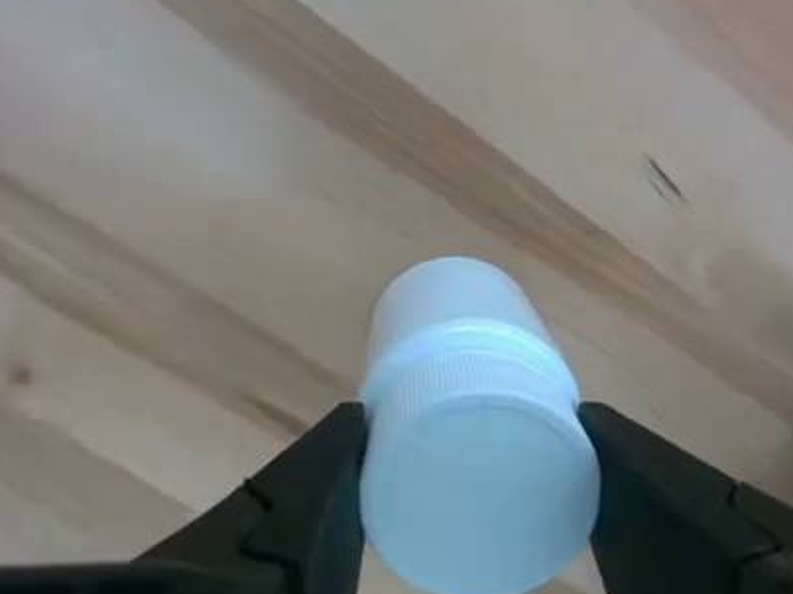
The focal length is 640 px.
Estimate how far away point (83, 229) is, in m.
0.159
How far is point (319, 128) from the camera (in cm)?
15.1
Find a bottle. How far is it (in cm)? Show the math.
Position in the image: (469, 441)
Edge pixels: (368, 428), (583, 428)
Apparent size = 583 - 368 = 215 px
Real size ≈ 3.1 cm
Depth = focal length * real size / apparent size = 640 * 3.1 / 215 = 9.2 cm
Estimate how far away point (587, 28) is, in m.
0.144
